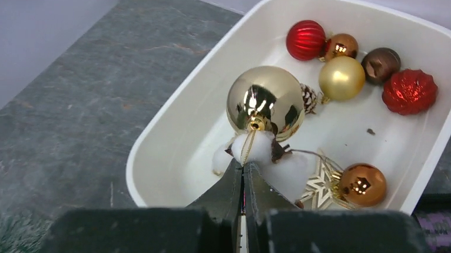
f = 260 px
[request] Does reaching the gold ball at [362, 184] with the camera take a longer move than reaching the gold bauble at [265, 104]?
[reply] Yes
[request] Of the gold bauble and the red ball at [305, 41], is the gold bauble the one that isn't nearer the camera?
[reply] No
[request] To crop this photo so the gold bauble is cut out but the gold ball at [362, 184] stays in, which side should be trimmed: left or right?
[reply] Left
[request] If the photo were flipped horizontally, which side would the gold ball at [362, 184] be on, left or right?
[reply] Left
